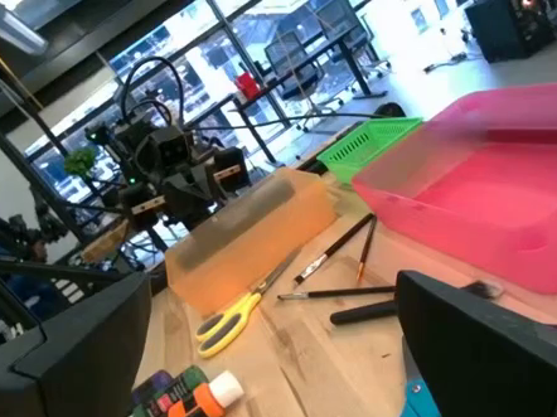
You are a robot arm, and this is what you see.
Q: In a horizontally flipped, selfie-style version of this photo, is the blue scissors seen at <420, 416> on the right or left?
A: Left
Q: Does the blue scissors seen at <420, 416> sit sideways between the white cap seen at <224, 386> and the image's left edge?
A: No
